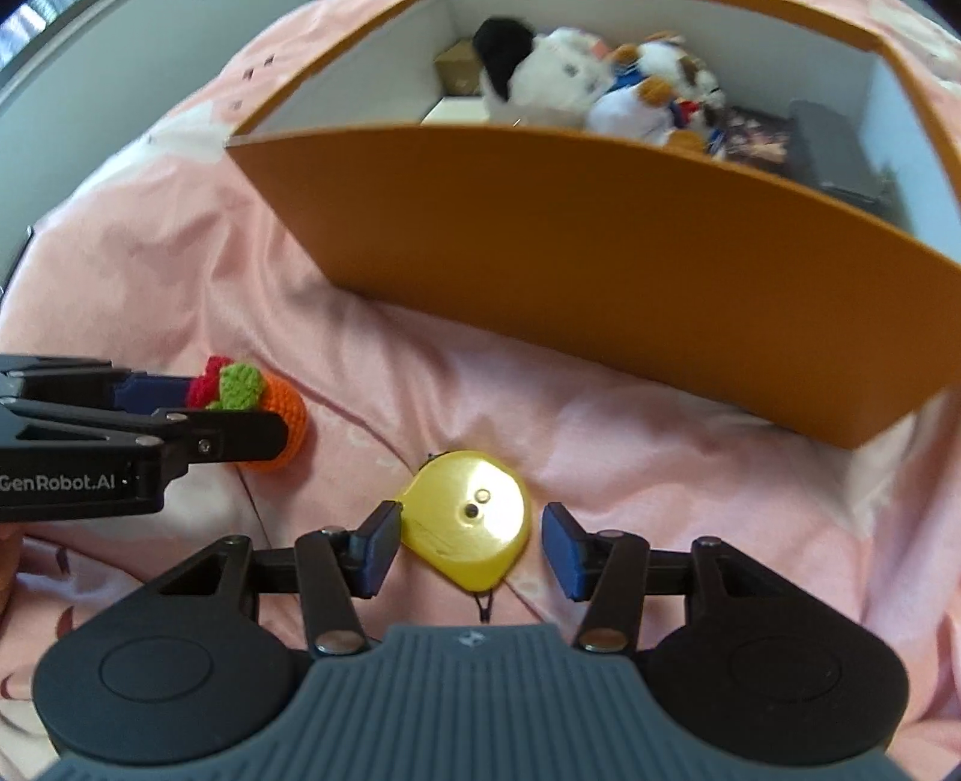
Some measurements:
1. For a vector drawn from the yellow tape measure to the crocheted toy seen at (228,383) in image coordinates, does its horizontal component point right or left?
Left.
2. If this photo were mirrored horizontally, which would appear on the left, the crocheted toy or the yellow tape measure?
The yellow tape measure.
